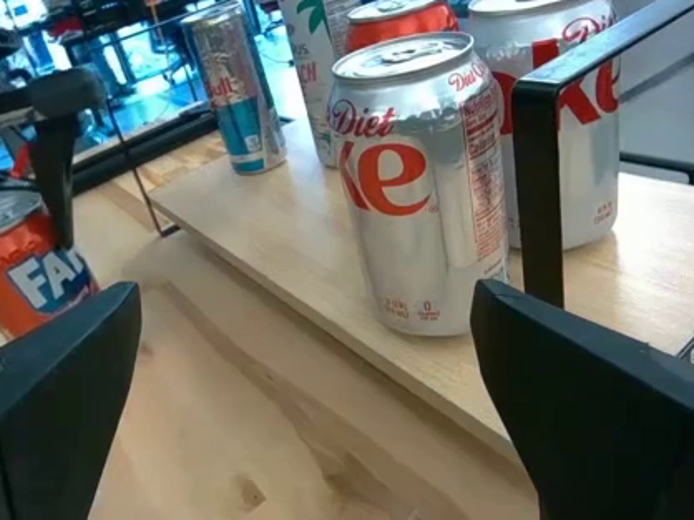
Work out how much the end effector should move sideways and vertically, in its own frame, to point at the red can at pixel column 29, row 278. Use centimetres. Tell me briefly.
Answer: Shift 14.2 centimetres to the left and 8.2 centimetres down.
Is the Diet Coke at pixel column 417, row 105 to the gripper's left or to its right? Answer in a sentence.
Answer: Horizontally, the Diet Coke at pixel column 417, row 105 is offset from the gripper to the right.
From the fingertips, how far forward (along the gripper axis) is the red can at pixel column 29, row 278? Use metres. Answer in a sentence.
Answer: The gripper's remaining advance to be level with the red can at pixel column 29, row 278 is 0.173 metres.
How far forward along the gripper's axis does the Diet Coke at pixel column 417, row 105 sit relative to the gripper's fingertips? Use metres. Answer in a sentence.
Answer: Looking down the gripper's axis, the fingertips are behind the Diet Coke at pixel column 417, row 105 by 0.098 metres.
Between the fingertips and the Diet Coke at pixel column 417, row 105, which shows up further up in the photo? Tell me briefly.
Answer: The Diet Coke at pixel column 417, row 105 is further up in the photo.
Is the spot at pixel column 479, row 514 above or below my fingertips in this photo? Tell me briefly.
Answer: The spot at pixel column 479, row 514 appears below the fingertips in the photo.
